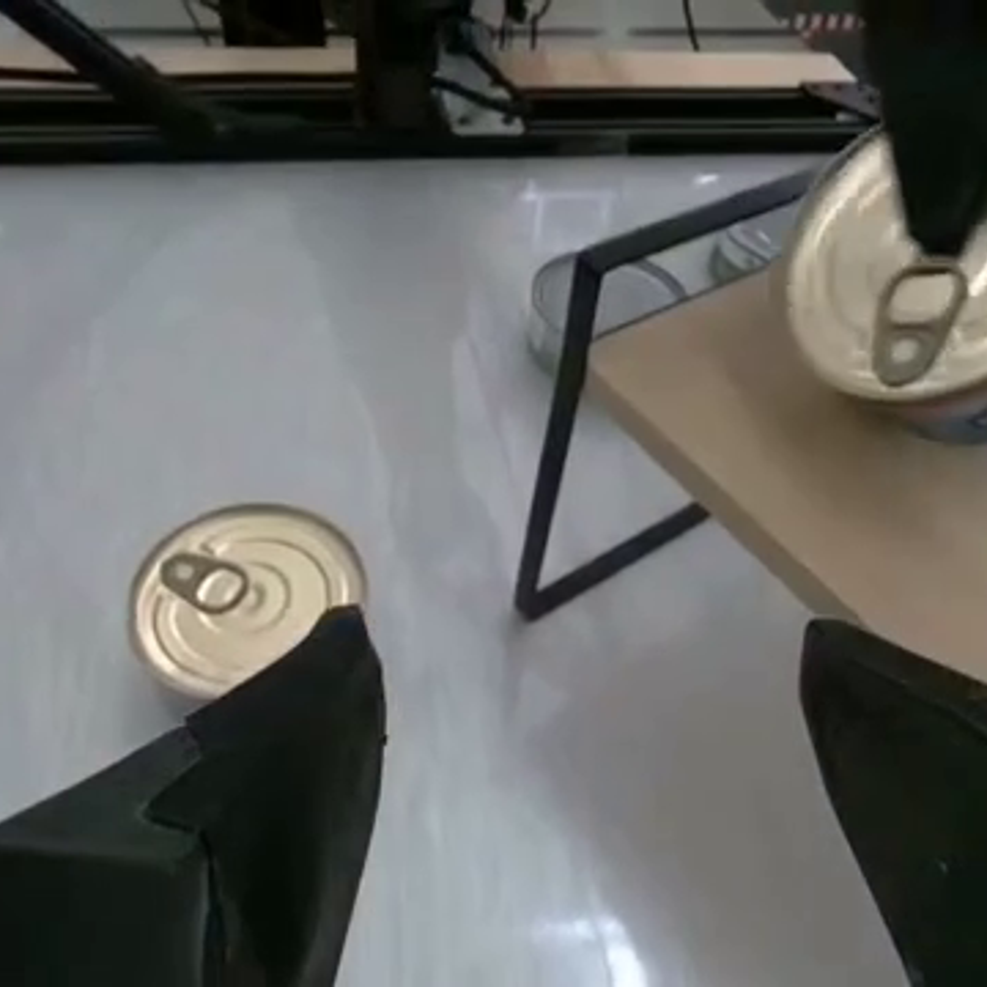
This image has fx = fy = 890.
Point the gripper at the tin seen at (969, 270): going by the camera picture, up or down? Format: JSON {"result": "up"}
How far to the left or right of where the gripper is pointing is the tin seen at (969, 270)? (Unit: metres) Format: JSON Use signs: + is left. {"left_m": -0.104}
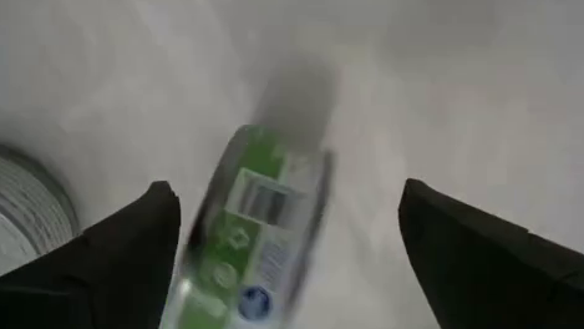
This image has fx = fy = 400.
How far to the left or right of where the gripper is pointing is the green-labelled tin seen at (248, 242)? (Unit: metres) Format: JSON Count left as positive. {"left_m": 0.011}
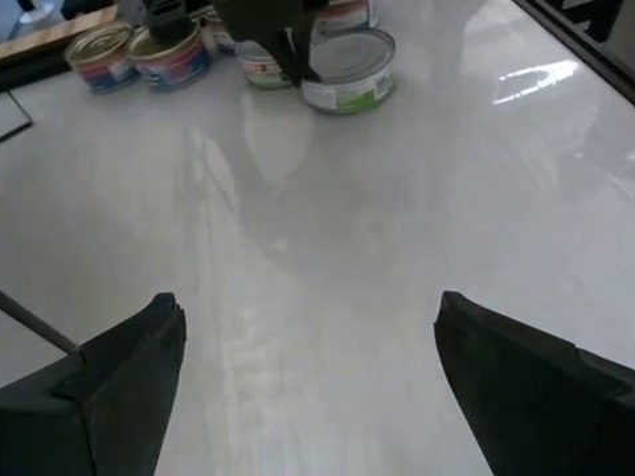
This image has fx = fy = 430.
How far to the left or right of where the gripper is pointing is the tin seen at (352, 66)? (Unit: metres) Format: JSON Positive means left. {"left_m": -0.058}
